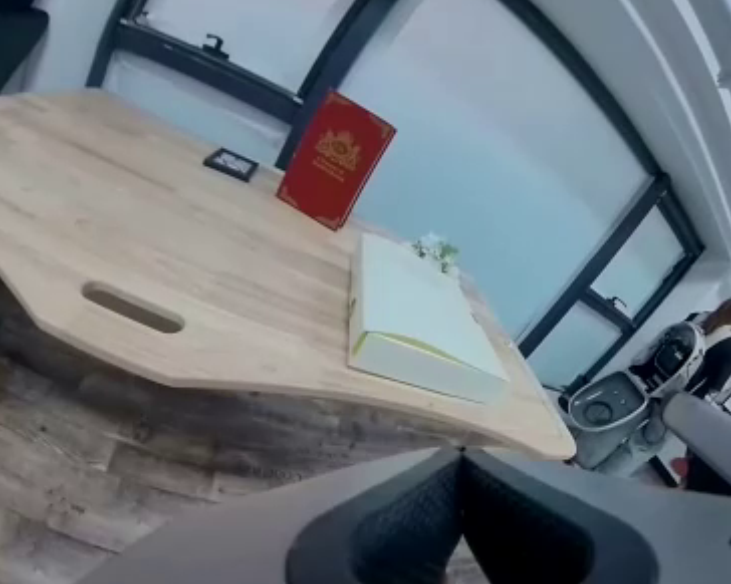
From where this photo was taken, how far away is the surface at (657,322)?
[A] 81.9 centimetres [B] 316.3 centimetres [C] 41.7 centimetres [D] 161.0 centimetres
[D] 161.0 centimetres
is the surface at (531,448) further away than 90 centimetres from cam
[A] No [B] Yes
[A] No
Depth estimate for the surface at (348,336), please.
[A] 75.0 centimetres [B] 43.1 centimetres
[B] 43.1 centimetres
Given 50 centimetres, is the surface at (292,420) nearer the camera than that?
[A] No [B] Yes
[A] No
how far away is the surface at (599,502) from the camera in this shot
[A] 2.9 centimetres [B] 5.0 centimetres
[B] 5.0 centimetres
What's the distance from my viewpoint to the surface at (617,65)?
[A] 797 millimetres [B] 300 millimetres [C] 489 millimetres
[A] 797 millimetres
